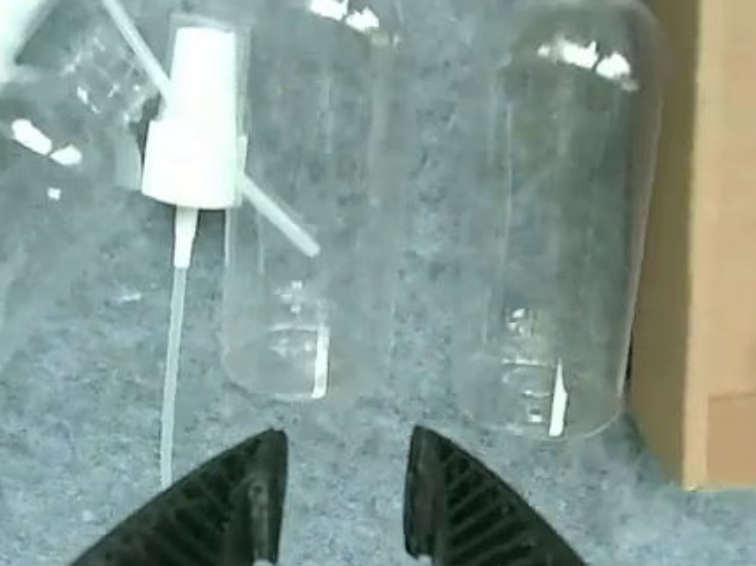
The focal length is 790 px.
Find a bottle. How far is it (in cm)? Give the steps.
Location: (305, 318)
Opposite edges: (248, 139), (401, 150)
Size in pixels = √((401 − 248)² + (150 − 139)²) = 153 px
Actual size ≈ 3.9 cm
Distance = focal length × actual size / size in pixels = 790 × 3.9 / 153 = 20.1 cm
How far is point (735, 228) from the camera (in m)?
0.206
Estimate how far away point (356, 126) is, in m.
0.199
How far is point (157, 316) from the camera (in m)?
0.218
